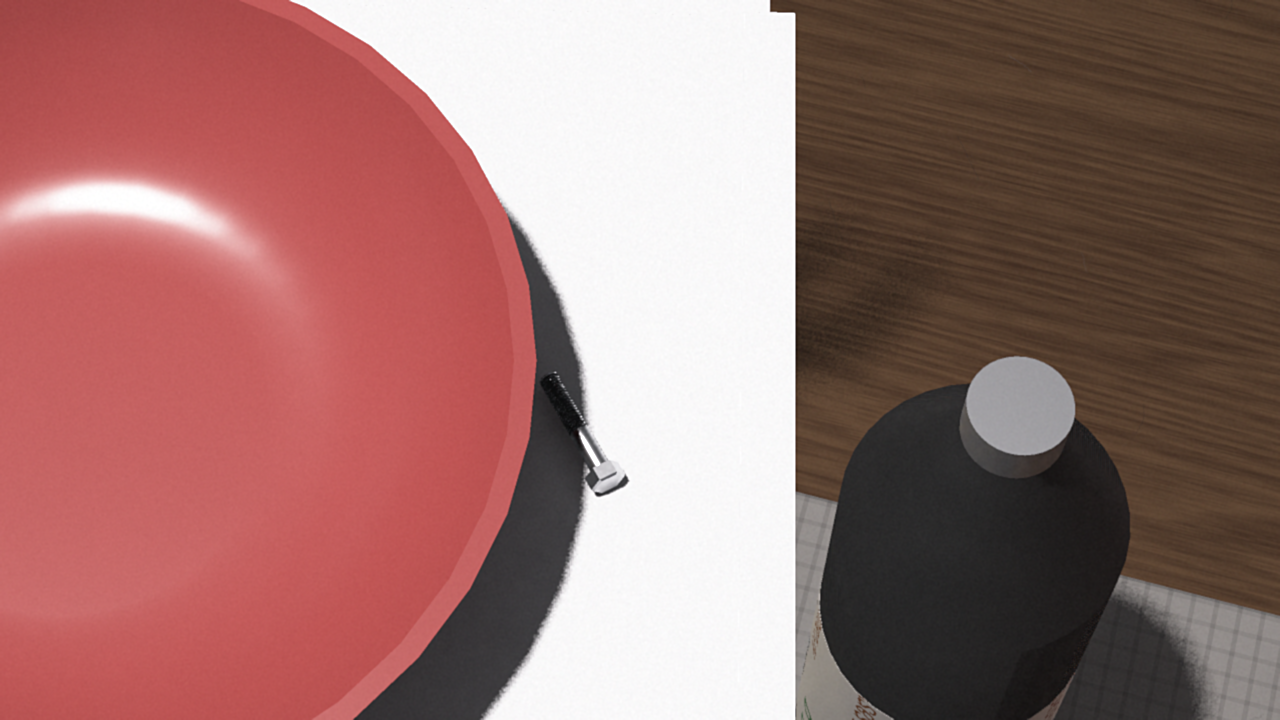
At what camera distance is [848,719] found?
922mm

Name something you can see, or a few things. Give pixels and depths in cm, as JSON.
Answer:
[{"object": "bottle", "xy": [967, 556], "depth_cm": 80.2}]

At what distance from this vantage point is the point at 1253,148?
87.13 inches

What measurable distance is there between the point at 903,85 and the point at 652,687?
74.09 inches

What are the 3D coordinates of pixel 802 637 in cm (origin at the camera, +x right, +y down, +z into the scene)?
(6.2, 10.7, 107.2)

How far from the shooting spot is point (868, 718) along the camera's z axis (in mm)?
906

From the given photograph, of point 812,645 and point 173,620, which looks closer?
point 173,620

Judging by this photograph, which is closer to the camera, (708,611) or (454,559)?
(454,559)

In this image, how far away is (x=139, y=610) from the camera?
381 millimetres

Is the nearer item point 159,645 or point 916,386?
point 159,645

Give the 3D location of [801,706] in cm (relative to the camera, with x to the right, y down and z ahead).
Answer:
(5.7, 12.3, 98.8)

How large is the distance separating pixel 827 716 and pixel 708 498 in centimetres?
56.1

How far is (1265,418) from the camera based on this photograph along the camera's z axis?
2.11m

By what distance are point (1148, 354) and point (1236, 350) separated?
0.07m

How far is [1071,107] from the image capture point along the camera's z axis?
2.23m

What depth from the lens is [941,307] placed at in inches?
84.52

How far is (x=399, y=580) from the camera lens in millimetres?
371

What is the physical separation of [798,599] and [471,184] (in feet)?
2.32
